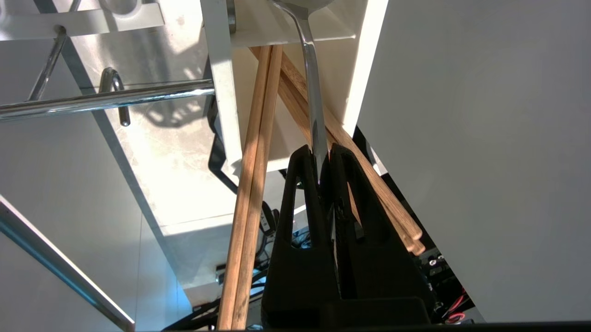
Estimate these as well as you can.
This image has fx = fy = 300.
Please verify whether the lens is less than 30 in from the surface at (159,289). Nope
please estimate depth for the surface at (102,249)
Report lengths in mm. About 593 mm from the camera.
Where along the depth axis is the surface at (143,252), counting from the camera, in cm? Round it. It's 88 cm away.
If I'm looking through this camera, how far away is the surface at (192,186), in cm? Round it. Its depth is about 104 cm.
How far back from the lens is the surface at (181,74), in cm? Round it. Depth: 74 cm.
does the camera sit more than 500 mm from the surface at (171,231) Yep
